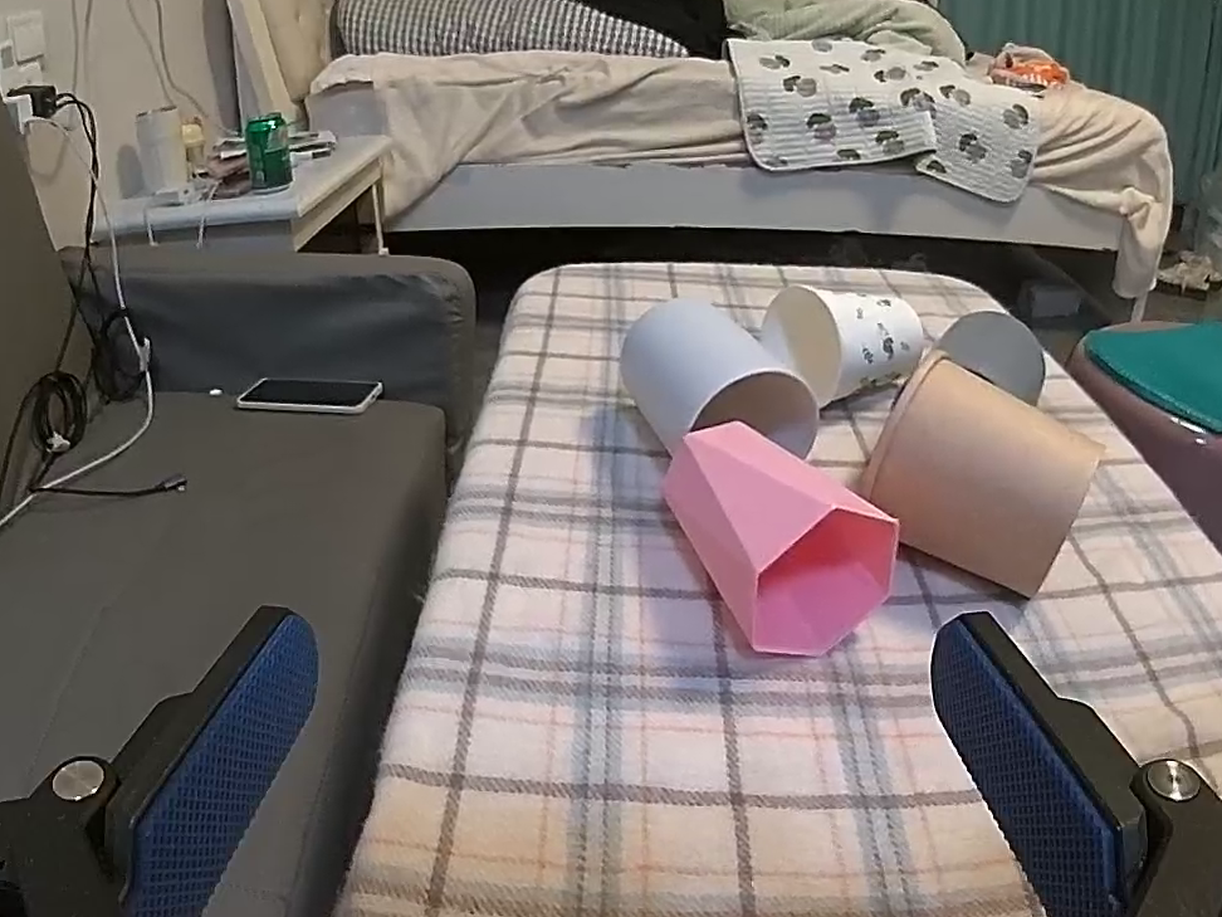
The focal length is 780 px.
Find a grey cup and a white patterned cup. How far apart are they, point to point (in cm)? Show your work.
Grey cup: pixel (996, 350), depth ≈ 37.3 cm
White patterned cup: pixel (845, 325), depth ≈ 41.6 cm
Gap in the image plane ≈ 7.4 cm
Depth gap = 41.6 - 37.3 = 4.3 cm
Distance = √(gap in the image plane² + depth gap²) = √(7.4² + 4.3²) = 8.6 cm
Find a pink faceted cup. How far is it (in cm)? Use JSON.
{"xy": [776, 545], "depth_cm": 25.9}
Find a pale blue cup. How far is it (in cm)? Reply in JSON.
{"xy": [713, 375], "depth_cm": 34.9}
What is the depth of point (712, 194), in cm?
152.1
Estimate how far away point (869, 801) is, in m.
0.225
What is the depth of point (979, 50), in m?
2.776
